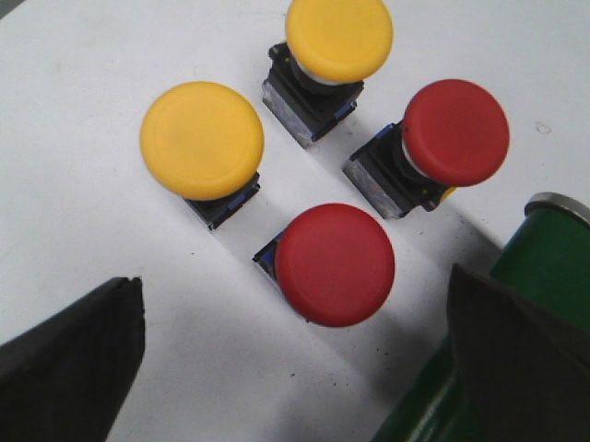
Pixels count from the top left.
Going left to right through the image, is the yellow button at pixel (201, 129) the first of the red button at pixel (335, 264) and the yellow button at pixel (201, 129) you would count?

Yes.

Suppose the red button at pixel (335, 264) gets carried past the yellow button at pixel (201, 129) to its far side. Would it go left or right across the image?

Left.

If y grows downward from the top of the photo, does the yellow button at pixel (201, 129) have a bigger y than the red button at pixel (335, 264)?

No.

